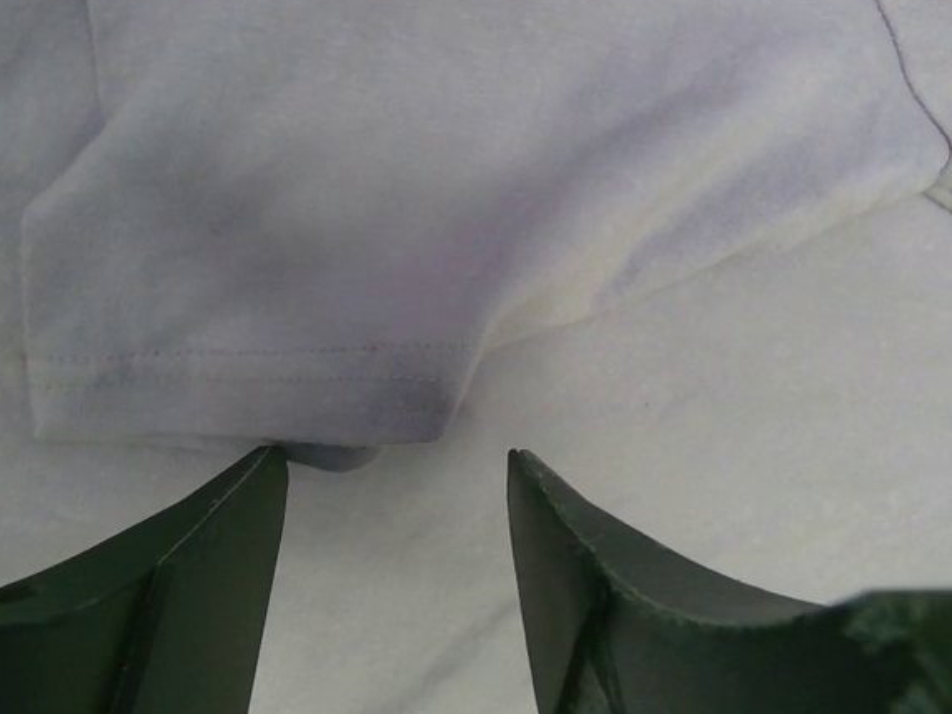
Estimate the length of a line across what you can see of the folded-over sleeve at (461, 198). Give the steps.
Physical size ~ 21.0 cm
Endpoints: (37, 198), (894, 198)
Size in the image = 894 - 37 = 857 px
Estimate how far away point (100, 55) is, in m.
0.126
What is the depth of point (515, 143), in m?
0.148
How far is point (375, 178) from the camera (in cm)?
14.5
